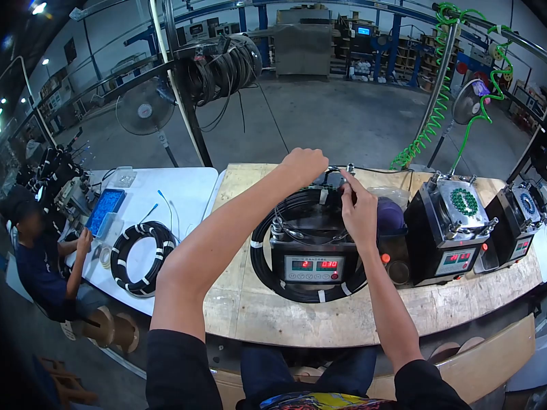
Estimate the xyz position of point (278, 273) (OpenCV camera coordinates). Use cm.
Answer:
(0.9, 18.0, 53.3)

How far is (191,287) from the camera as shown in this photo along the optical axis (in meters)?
0.230

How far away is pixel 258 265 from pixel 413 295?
527 millimetres

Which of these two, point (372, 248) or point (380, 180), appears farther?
point (380, 180)

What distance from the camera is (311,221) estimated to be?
46.8 centimetres

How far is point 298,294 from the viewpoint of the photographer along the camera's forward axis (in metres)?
0.515

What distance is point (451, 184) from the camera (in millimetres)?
465

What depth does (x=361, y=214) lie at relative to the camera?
36.5 centimetres

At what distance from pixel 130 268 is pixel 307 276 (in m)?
0.772

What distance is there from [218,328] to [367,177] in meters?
0.850

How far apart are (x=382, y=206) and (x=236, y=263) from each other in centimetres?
52.5

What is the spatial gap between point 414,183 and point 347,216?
685 millimetres

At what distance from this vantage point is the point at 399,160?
83.1 centimetres

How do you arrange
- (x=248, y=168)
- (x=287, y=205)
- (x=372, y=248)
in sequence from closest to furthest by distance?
(x=372, y=248) < (x=287, y=205) < (x=248, y=168)

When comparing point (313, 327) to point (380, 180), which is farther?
point (380, 180)

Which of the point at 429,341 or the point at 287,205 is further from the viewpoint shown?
the point at 429,341

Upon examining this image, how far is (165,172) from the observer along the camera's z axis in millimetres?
1072

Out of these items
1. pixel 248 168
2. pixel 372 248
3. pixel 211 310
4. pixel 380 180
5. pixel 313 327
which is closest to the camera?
pixel 372 248

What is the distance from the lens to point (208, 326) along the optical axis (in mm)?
577

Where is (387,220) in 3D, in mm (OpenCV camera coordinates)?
(372, 55, 621)

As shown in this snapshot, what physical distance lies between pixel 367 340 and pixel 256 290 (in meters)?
0.384

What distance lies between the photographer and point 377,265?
0.354 m

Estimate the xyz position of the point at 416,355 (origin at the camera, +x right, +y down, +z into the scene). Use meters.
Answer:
(0.249, 0.289, 0.245)
